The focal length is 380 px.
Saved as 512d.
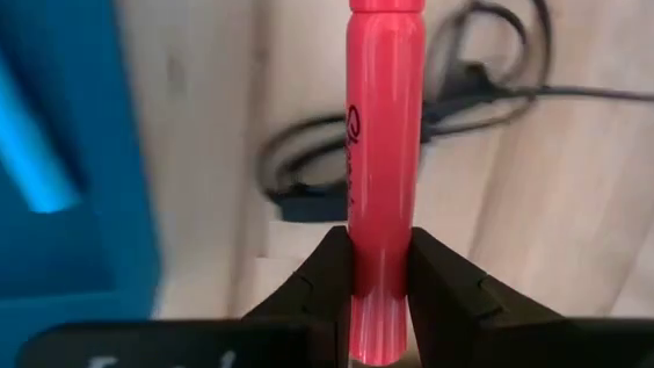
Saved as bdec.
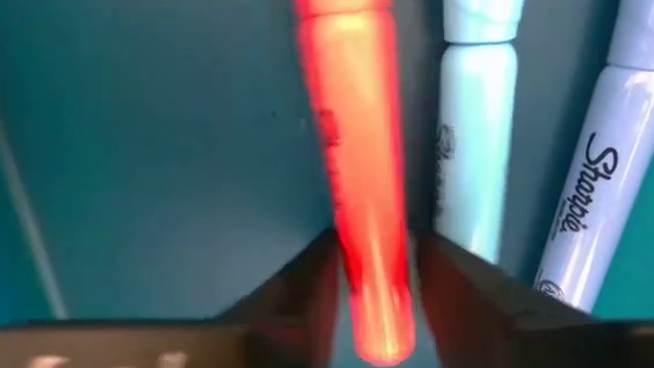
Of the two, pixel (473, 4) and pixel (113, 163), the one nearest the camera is pixel (473, 4).
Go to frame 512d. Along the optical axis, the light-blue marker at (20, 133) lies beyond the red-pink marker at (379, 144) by 93 mm.
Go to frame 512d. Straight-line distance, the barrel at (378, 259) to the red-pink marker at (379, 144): 28 mm.
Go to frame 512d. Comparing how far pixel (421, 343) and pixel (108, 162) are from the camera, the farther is pixel (108, 162).
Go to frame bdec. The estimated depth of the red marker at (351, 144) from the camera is 82 mm.
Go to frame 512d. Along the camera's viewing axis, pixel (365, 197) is 86 mm out.
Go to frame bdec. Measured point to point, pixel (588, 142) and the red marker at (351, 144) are 67 mm apart.
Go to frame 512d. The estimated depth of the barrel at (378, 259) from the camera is 89 mm.
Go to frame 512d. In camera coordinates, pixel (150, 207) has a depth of 207 mm.
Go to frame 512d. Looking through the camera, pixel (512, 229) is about 246 mm away.
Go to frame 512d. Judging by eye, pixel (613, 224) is 254 mm from the camera.
